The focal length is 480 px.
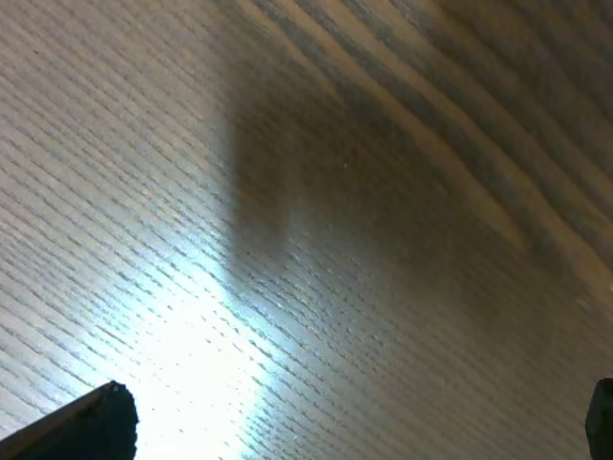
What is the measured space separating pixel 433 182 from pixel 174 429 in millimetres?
123

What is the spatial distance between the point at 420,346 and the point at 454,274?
1.09 inches

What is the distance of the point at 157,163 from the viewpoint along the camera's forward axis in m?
0.155

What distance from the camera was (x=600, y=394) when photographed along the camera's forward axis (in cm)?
8.2

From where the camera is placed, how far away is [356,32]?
146 millimetres

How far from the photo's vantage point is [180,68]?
15.0 cm

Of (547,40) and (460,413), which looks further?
(460,413)

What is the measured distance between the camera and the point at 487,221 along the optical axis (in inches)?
6.07

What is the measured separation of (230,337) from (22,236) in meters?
0.073

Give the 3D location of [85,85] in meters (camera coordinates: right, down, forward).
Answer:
(-0.067, -0.044, 0.152)

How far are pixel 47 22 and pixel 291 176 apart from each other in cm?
8.5

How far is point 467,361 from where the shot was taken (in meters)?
0.162

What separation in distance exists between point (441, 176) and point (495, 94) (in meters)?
0.031

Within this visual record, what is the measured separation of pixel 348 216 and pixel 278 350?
52mm

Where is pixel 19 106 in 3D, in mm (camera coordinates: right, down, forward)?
(-87, -38, 153)

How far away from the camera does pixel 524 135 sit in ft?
0.490

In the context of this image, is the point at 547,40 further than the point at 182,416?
No

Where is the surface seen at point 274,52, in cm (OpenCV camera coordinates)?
(-1.0, -5.5, 14.8)

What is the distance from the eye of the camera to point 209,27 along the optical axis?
148 millimetres

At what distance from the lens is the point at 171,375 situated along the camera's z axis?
165 mm
